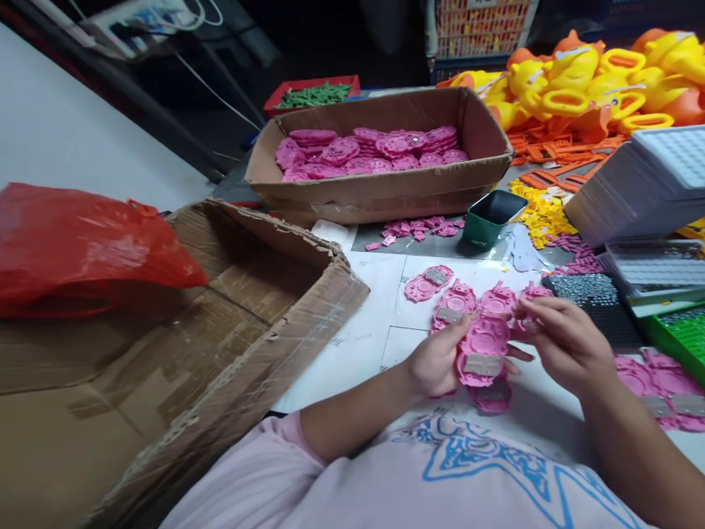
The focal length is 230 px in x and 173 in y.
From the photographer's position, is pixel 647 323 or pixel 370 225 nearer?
pixel 647 323

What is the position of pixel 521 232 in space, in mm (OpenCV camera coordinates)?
(310, -78, 375)

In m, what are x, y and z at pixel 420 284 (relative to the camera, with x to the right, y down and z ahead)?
(0.116, 0.045, 0.382)

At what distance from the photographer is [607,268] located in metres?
0.290

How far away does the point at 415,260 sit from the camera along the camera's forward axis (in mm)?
413

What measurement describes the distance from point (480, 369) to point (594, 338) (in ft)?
0.358

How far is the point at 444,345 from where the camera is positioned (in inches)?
8.24

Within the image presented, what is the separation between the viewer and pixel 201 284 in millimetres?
400

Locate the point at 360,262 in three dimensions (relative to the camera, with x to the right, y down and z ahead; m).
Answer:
(0.019, -0.004, 0.446)

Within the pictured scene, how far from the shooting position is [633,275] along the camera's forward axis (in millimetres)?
259

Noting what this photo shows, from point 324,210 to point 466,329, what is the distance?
1.131ft

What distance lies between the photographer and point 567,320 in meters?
0.169

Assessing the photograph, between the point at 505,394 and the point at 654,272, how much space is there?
1.032 feet

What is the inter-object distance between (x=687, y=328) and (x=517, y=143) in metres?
0.546

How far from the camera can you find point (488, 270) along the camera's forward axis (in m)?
0.360

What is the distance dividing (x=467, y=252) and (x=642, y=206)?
239mm

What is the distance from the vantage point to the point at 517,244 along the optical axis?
0.367 meters

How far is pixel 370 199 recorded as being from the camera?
39.7 centimetres

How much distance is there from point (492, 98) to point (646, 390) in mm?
846
